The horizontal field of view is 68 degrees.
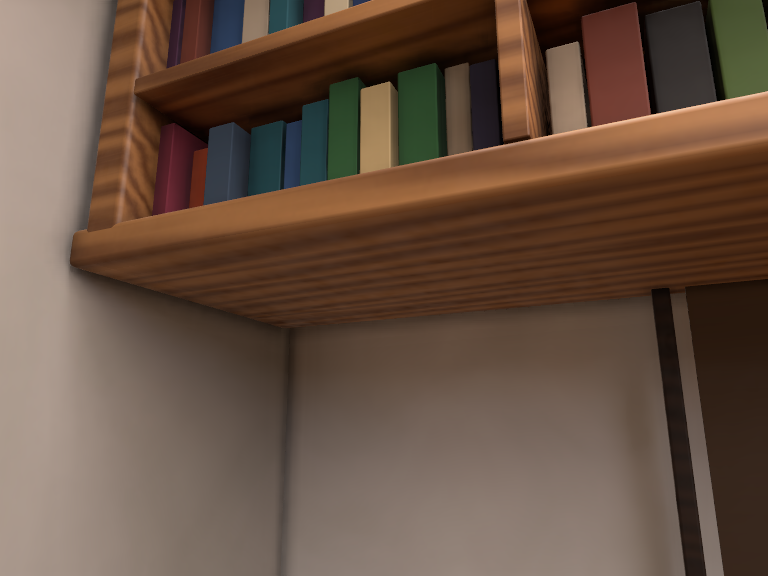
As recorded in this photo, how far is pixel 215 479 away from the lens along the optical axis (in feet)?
3.764

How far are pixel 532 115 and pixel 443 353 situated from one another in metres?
0.700

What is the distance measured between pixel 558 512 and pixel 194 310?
811mm

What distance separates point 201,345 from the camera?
115.0 cm

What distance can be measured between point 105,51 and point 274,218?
1.777 ft

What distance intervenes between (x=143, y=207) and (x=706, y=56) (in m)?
0.806

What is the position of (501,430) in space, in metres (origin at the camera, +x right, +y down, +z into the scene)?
(0.242, 0.293, 1.181)

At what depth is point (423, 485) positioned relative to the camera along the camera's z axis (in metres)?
1.222

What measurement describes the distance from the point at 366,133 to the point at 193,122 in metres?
0.376

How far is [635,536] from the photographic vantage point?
104.2 centimetres

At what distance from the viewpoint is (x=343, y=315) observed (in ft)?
4.134

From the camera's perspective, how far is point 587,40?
695mm

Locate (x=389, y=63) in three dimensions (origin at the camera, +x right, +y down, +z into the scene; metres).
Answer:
(0.008, -0.330, 0.845)

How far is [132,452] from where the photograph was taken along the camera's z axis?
3.184ft

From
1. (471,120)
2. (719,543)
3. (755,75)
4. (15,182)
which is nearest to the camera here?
(755,75)

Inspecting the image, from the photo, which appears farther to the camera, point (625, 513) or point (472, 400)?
point (472, 400)

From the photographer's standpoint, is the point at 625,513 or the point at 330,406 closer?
the point at 625,513

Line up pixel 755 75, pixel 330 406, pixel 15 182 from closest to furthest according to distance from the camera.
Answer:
1. pixel 755 75
2. pixel 15 182
3. pixel 330 406

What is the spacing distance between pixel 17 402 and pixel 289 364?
2.247 ft

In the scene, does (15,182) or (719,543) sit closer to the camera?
(15,182)

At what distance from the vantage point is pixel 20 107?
851 mm

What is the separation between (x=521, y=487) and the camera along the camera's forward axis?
1140mm

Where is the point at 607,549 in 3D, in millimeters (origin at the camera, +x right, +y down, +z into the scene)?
(410, 480, 1055)
